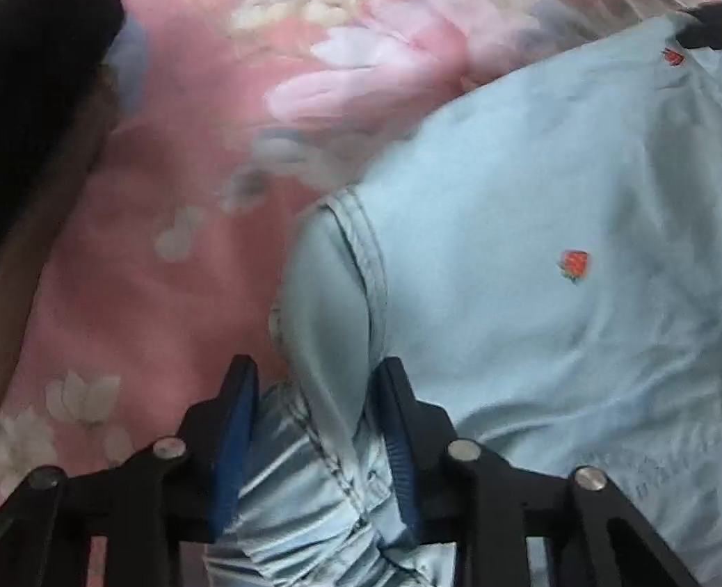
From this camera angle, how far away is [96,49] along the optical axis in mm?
142

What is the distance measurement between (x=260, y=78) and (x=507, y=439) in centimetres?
19.6

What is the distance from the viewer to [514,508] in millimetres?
64

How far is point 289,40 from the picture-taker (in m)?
0.20

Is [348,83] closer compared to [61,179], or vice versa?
[61,179]

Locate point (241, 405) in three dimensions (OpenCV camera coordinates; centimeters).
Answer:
(-3.0, 2.9, 10.4)

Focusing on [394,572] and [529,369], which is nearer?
[394,572]

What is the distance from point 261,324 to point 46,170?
11.6 cm

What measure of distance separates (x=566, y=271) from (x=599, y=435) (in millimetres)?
69

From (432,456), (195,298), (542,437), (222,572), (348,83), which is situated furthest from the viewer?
(348,83)

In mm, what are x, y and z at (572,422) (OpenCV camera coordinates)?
(80, 49, 141)

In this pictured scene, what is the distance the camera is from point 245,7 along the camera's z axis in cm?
20.7

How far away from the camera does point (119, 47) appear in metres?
0.20

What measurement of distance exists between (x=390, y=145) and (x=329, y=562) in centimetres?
17.0

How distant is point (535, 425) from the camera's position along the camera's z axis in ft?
0.45

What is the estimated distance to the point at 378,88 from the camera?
7.62 inches

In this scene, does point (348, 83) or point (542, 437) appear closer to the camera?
point (542, 437)

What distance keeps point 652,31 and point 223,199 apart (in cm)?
32.9

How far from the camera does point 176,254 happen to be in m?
0.17

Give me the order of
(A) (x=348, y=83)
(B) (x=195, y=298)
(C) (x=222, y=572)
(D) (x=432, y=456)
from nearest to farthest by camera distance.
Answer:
(D) (x=432, y=456)
(C) (x=222, y=572)
(B) (x=195, y=298)
(A) (x=348, y=83)

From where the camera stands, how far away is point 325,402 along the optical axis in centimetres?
13.1

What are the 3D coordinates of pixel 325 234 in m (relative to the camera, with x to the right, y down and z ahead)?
(-0.013, -0.021, 0.149)

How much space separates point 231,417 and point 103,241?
0.12 metres
